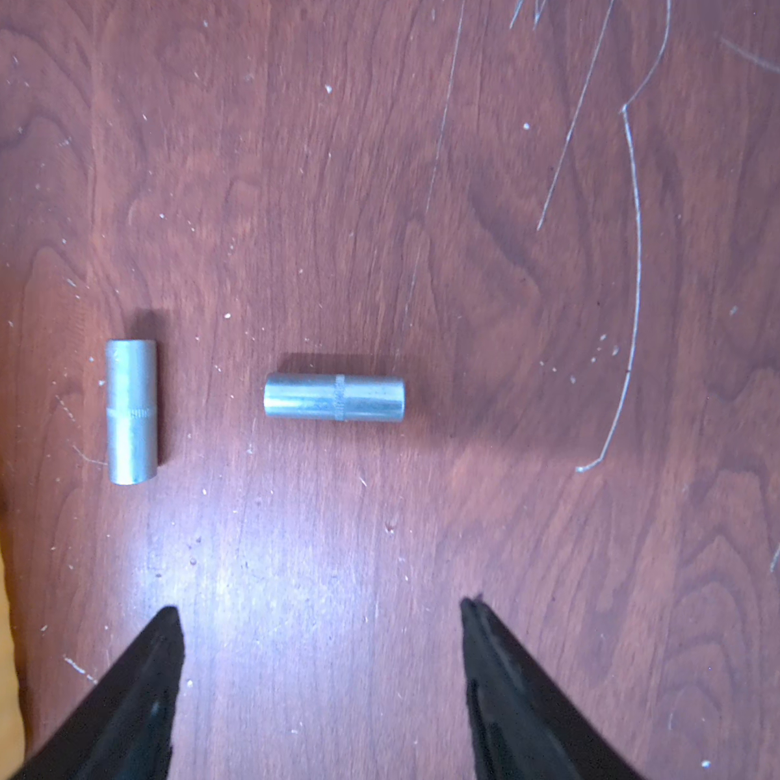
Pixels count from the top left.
In the approach direction, what's the distance between the fingertips and the crosswise socket near column 336, row 398? Answer in a sentence.
=> The crosswise socket near column 336, row 398 is 66 mm ahead.
With a tolerance of 40 mm, is the gripper pointed at the crosswise socket near column 336, row 398?
=> Yes
